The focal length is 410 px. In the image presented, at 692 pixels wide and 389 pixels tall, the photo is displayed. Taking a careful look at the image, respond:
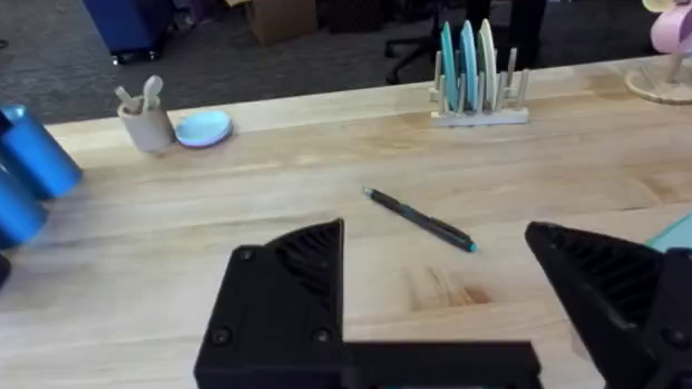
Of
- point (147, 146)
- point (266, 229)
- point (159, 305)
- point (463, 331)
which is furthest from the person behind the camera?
point (147, 146)

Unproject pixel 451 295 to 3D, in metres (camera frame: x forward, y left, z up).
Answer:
(0.370, -0.097, -0.093)

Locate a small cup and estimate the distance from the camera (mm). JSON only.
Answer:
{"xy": [145, 122], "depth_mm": 560}

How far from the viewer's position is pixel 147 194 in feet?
1.693

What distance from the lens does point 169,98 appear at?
8.613 feet

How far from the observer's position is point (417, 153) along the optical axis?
524mm

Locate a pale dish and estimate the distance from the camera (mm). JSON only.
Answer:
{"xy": [203, 128], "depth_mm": 607}

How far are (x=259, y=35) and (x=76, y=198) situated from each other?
9.394ft

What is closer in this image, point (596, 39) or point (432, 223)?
point (432, 223)

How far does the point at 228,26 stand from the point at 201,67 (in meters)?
0.756

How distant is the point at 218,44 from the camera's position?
319.8 cm

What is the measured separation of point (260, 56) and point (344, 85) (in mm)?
835

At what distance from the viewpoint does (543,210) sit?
17.07 inches

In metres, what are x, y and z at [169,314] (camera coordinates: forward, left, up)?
(0.384, 0.167, -0.114)

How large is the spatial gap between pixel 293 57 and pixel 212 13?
1389mm

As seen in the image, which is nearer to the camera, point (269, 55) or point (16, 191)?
point (16, 191)

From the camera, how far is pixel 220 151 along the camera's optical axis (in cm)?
57.1

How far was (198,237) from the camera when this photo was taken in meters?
0.452

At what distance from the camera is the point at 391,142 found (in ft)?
1.796
